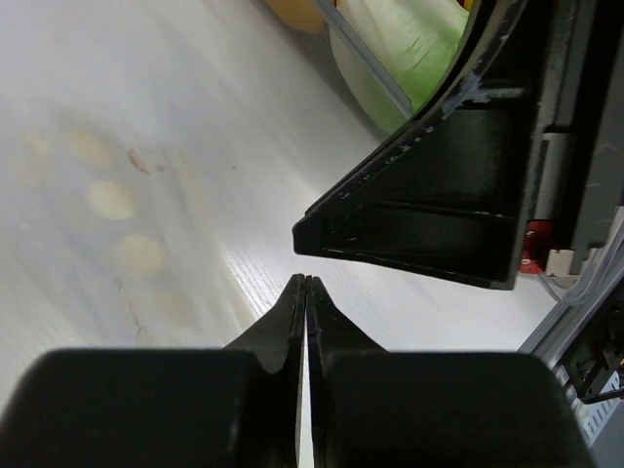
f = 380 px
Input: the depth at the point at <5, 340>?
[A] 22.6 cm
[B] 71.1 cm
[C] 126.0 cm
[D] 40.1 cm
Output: [A]
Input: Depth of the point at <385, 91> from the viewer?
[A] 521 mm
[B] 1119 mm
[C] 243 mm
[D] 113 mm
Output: [C]
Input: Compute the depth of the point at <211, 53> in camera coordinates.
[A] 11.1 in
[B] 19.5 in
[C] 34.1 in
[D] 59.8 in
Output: [A]
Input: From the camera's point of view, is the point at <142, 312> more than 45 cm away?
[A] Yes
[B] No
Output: [B]
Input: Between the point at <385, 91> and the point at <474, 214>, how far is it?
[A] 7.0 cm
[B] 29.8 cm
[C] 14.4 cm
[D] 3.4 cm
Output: [C]
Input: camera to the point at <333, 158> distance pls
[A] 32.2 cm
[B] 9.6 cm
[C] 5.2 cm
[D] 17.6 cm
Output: [A]
